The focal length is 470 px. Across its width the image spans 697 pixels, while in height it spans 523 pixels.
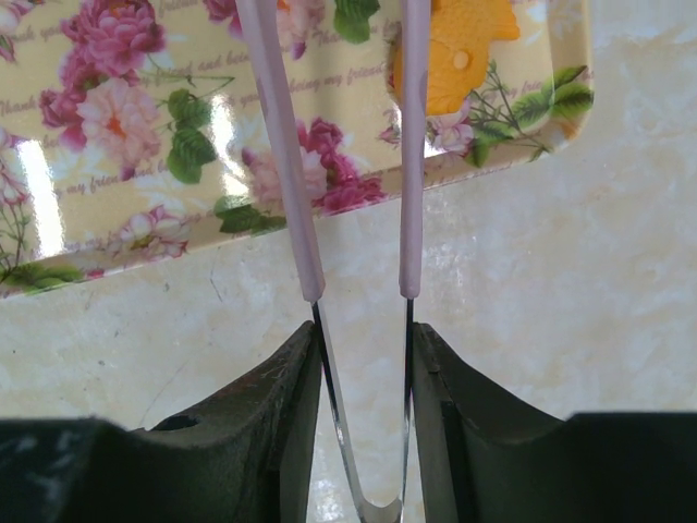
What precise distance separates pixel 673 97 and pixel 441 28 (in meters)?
0.122

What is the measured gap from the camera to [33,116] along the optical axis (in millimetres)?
191

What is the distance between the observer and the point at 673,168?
0.715 ft

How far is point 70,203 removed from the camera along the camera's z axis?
203mm

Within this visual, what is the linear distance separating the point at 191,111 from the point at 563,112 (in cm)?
15.7

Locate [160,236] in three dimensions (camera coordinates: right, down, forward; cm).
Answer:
(-7.9, -1.0, 20.6)

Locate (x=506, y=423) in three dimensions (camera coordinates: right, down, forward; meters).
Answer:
(0.024, 0.024, 0.069)

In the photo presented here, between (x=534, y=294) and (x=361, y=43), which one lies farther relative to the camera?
(x=534, y=294)

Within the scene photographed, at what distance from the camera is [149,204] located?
20.5cm

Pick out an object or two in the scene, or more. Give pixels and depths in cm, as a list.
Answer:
- yellow-orange cake (459, 44): 17.6 cm

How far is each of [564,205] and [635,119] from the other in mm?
50

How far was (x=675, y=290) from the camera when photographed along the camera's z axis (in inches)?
9.39

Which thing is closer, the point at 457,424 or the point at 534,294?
the point at 457,424

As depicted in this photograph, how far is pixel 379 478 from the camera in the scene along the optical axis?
0.262 meters

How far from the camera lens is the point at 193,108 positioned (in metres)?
0.193

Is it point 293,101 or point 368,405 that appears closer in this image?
point 293,101

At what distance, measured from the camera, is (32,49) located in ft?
0.603

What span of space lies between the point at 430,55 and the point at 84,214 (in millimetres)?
156
